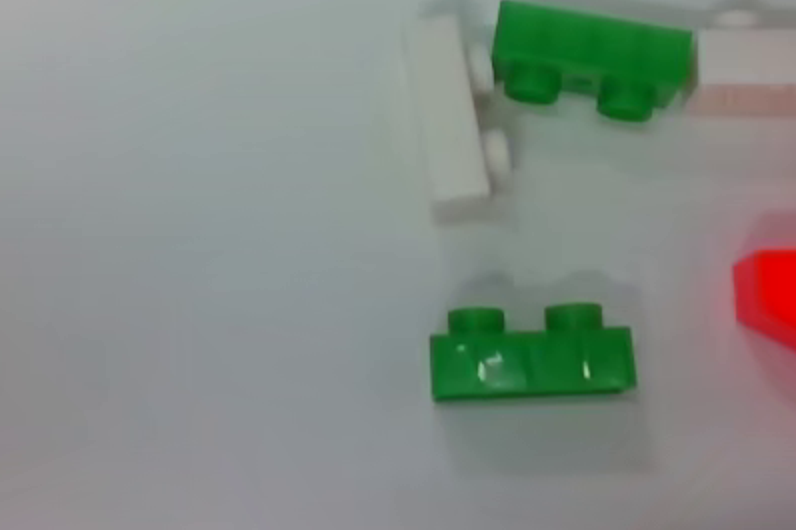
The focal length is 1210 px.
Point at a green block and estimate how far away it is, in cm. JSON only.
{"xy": [481, 363], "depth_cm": 18.9}
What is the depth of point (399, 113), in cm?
21.4
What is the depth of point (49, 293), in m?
0.210
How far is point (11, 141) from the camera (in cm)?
21.7
